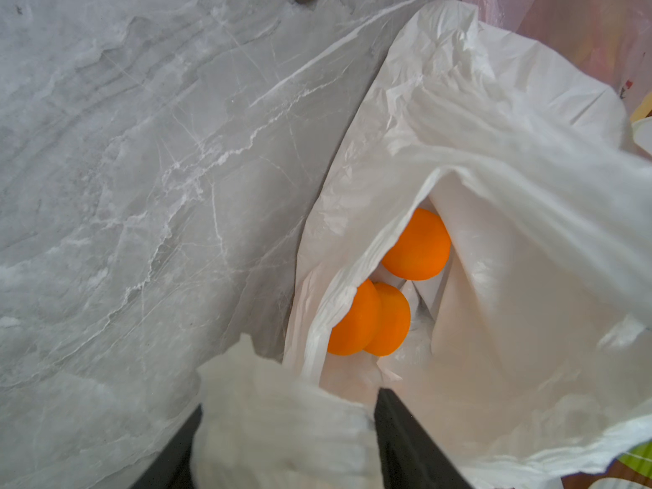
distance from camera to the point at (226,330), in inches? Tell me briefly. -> 9.7 in or so.
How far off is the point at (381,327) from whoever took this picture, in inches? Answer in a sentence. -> Its depth is about 11.4 in.
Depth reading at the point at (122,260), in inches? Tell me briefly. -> Depth: 7.2 in.
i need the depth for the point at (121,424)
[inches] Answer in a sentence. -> Its depth is about 8.3 in.
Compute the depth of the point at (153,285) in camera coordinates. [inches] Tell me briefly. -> Roughly 7.8 in.
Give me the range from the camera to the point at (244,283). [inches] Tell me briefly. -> About 9.7 in.
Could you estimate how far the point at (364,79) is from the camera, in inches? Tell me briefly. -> About 10.7 in.
